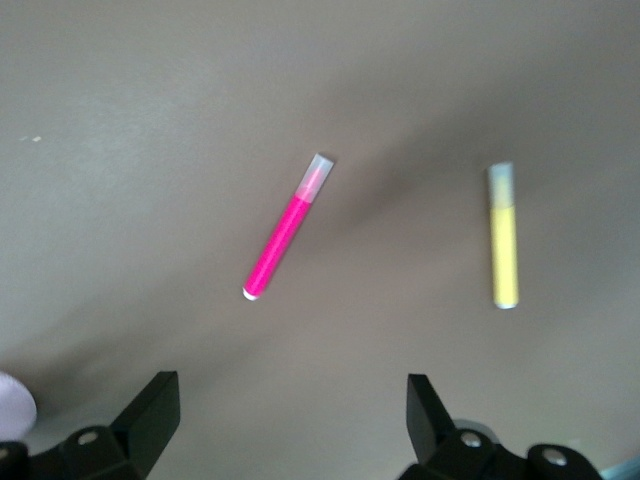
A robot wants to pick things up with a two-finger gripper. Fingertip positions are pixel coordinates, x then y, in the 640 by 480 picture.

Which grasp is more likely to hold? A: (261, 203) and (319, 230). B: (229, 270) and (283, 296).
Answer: A

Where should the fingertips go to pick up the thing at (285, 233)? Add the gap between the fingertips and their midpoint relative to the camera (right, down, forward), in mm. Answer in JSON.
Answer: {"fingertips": [[255, 210], [318, 238]], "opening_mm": 56, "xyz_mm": [-28, -14, 315]}

